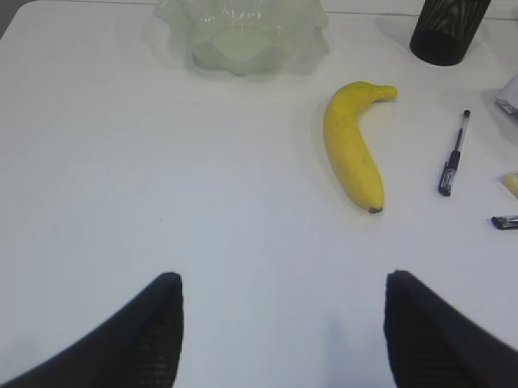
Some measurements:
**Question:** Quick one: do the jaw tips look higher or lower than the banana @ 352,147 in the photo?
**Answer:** lower

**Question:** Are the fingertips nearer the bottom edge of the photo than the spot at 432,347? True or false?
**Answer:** false

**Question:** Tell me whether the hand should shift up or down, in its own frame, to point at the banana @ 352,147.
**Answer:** down

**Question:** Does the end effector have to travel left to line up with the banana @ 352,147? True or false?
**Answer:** false

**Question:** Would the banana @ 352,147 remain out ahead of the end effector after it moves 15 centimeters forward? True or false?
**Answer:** true

